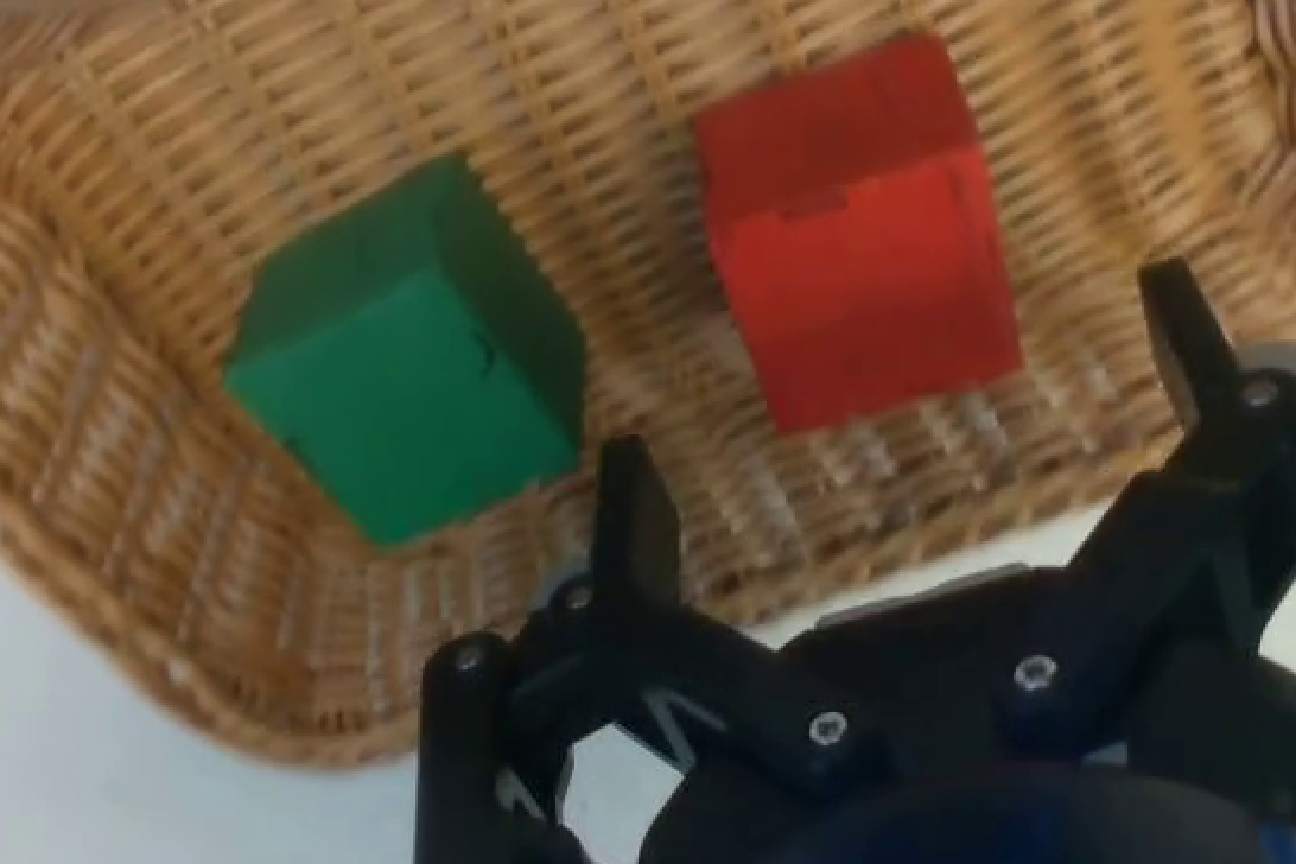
From the image, the width of the green block @ (409, 350) is estimated at 6.4 cm.
Side to side, the width of the red block @ (858, 233) is about 4.9 cm.
The range from the camera to the green block @ (409, 350) is 26.5 cm.
